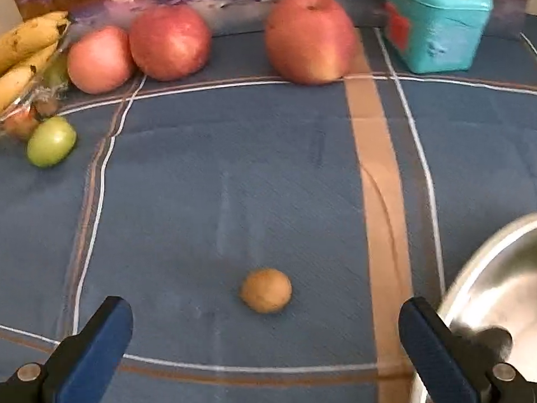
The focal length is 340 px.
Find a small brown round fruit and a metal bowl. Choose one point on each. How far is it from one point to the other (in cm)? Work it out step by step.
Small brown round fruit: pixel (266, 291), depth ~ 17.6 cm
Metal bowl: pixel (517, 285), depth ~ 16.8 cm
Difference in the image plane ~ 15.8 cm
Depth difference = 17.6 - 16.8 = 0.8 cm
Distance = sqrt(difference in the image plane**2 + depth difference**2) = sqrt(15.8**2 + 0.8**2) = 15.8 cm
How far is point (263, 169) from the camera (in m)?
0.23
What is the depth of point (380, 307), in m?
0.18
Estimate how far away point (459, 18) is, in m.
0.21
